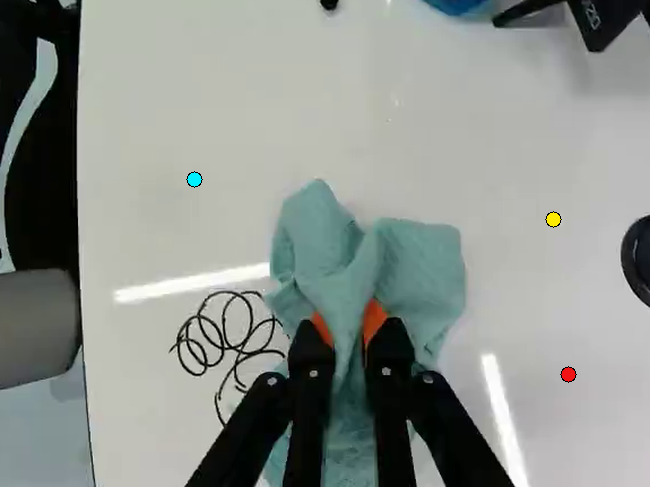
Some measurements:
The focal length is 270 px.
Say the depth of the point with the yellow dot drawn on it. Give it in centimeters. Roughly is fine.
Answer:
22
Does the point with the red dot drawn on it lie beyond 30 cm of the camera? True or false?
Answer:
false
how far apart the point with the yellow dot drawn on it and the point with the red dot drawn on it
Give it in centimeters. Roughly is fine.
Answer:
13
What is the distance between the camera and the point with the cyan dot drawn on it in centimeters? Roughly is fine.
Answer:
26
